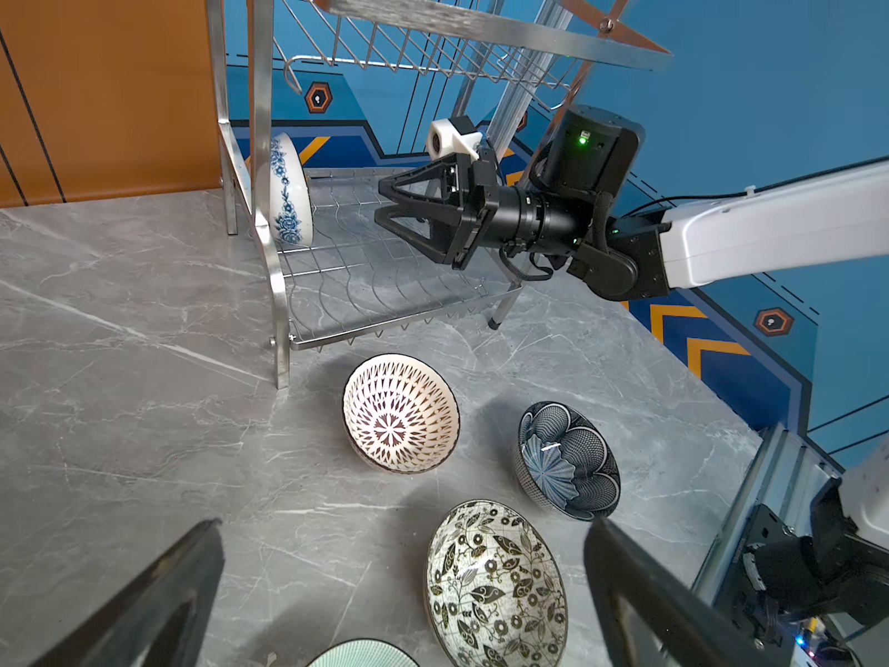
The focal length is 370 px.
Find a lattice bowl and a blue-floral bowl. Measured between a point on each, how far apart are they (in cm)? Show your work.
Lattice bowl: pixel (399, 412), depth ≈ 39.3 cm
Blue-floral bowl: pixel (291, 196), depth ≈ 39.1 cm
Gap across the image ≈ 24.0 cm
Depth gap = 39.3 - 39.1 = 0.2 cm
Straight-line distance = sqrt(gap across the image^2 + depth gap^2) = sqrt(24.0^2 + 0.2^2) = 24.0 cm
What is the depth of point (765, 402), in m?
0.62
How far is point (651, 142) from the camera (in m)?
0.66
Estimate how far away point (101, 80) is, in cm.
41.1
